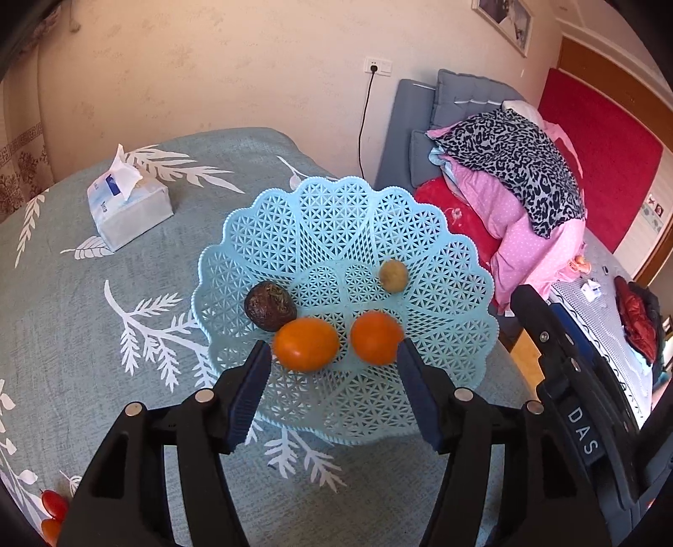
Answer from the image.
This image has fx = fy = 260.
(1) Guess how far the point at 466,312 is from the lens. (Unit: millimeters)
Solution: Roughly 182 mm.
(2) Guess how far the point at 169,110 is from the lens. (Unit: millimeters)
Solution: Roughly 687 mm.
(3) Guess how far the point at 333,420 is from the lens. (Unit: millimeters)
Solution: Roughly 128 mm.
